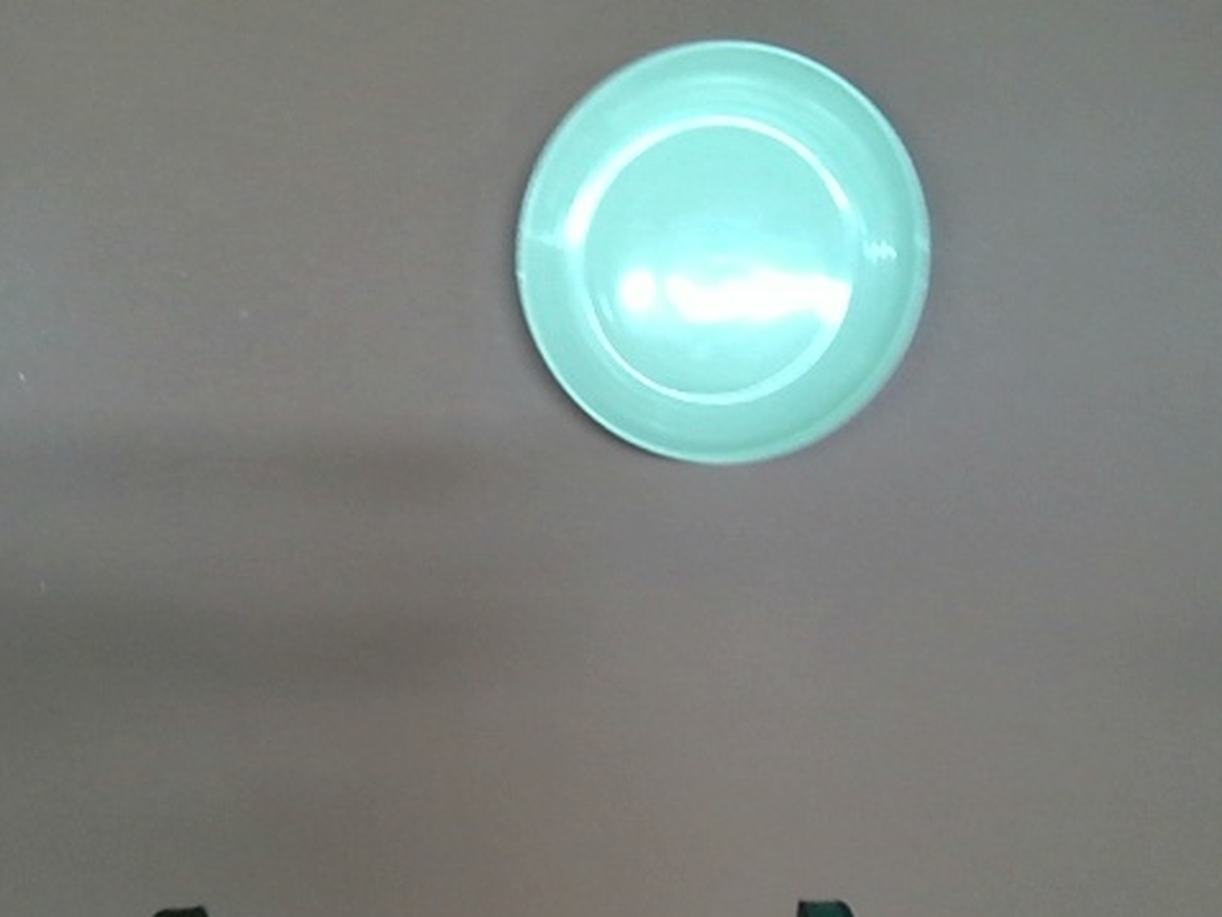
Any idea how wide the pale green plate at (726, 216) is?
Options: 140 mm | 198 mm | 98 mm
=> 198 mm
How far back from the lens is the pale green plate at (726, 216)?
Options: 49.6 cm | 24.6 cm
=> 49.6 cm
